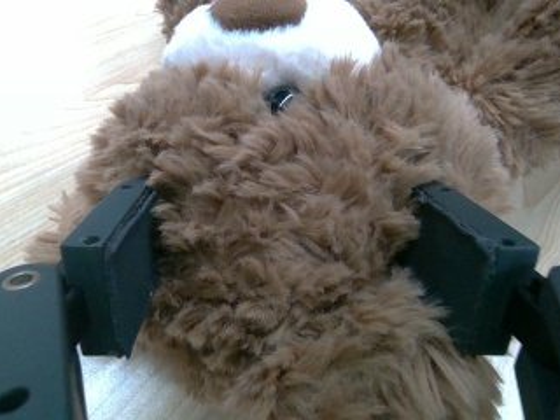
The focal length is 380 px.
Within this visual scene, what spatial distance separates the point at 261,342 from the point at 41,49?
242 mm

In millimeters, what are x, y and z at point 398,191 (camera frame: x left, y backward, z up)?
(-30, -97, 5)

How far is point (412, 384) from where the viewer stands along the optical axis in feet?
0.29

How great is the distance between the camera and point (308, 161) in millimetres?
94

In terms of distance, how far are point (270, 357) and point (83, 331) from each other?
42 mm

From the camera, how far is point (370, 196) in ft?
0.31

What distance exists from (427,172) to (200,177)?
2.30 inches

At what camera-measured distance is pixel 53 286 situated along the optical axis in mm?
67

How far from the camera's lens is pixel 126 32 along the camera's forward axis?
255mm

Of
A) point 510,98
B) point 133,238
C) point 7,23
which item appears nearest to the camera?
point 133,238

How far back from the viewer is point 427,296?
0.09 metres

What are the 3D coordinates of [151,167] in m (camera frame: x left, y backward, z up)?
(0.035, -0.100, 0.011)

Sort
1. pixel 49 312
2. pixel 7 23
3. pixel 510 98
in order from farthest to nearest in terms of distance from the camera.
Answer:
pixel 7 23 > pixel 510 98 > pixel 49 312

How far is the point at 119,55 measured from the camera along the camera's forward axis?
242mm

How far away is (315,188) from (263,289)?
0.03 m

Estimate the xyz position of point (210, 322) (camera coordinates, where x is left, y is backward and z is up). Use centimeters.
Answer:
(1.7, -9.3, -2.8)

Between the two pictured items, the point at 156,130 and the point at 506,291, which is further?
the point at 156,130

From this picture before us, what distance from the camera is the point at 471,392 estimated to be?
8.5 centimetres

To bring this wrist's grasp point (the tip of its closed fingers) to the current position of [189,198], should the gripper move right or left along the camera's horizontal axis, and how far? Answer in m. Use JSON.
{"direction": "left", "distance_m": 0.026}

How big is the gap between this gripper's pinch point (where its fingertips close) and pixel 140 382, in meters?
0.09

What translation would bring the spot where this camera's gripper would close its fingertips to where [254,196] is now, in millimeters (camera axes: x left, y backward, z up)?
(9, 22, 11)

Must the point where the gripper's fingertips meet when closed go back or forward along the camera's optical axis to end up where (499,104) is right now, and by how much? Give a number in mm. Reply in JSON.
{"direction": "forward", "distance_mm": 64}

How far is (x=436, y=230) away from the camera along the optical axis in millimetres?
89

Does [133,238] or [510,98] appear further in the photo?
[510,98]

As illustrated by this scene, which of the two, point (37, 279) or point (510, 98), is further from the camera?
point (510, 98)

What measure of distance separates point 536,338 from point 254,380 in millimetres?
58

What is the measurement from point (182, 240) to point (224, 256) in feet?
0.04
